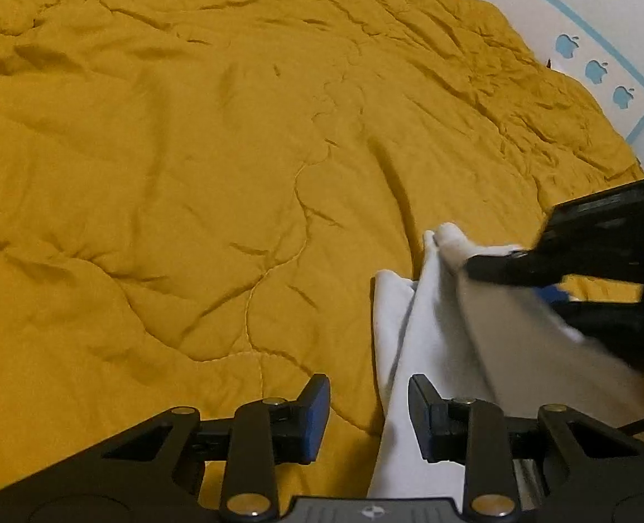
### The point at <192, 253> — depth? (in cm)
Roughly 21.1 centimetres.

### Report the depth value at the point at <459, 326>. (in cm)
The point at <459, 326> sits about 24.4 centimetres away.

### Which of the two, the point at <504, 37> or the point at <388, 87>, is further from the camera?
The point at <504, 37> lies farther out.

